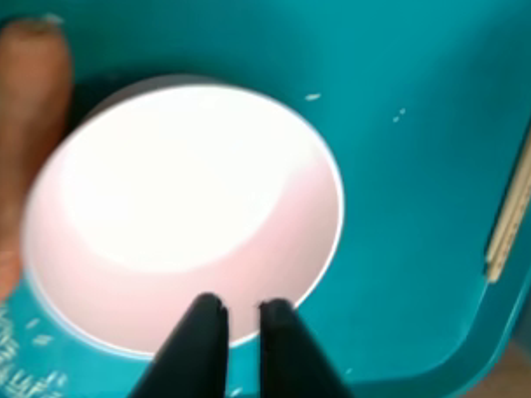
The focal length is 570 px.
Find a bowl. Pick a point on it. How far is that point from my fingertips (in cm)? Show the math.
Where the fingertips would meet: at (237, 320), depth ~ 9.5 cm
Bowl: at (186, 205), depth ~ 24.7 cm
Forward = object depth - fingertip depth = 24.7 - 9.5 = 15.2 cm
Right of the fingertips ~ -2.4 cm
Down from the fingertips ~ 0.3 cm
Straight-line distance = sqrt(forward**2 + right**2 + down**2) = sqrt(15.2**2 + (-2.4)**2 + 0.3**2) = 15.4 cm
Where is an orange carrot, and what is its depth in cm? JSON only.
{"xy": [30, 58], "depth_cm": 19.3}
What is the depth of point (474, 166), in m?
0.295
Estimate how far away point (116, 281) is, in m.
0.242
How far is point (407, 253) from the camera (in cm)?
30.9
